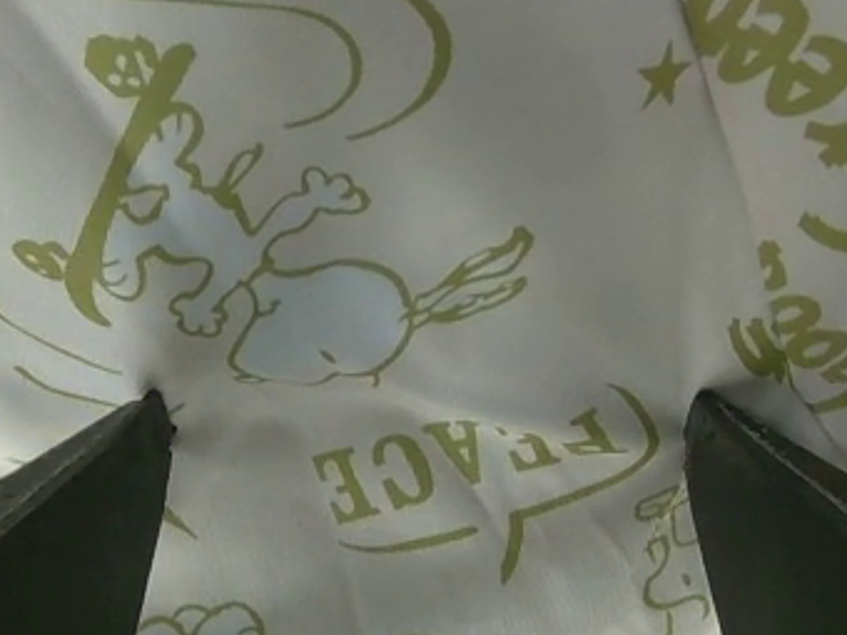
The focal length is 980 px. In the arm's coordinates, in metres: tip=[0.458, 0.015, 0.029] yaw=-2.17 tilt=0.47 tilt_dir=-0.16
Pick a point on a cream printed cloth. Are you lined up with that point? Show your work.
Cream printed cloth: pixel (417, 80)
Where the gripper would land: (423, 424)
Offset right in the image ≈ 0.002 m
Offset up in the image ≈ 0.055 m
Image right, in the arm's axes = (cos(yaw), sin(yaw)) = (cos(-2.17), sin(-2.17)) = (-0.564, -0.826)
Image up, in the arm's axes = (-sin(yaw), cos(yaw)) = (0.826, -0.564)
Move = offset right × image right + offset up × image up = 0.002 × (-0.564, -0.826) + 0.055 × (0.826, -0.564) = (0.044, -0.033) m
Target = tip + move = (0.458, 0.015) + (0.044, -0.033) = (0.502, -0.018) m
Length of the move = √(0.044² + (-0.033)²) = 0.055 m
Lined up (within 0.02 m)? 0.055 ≥ 0.02, so no
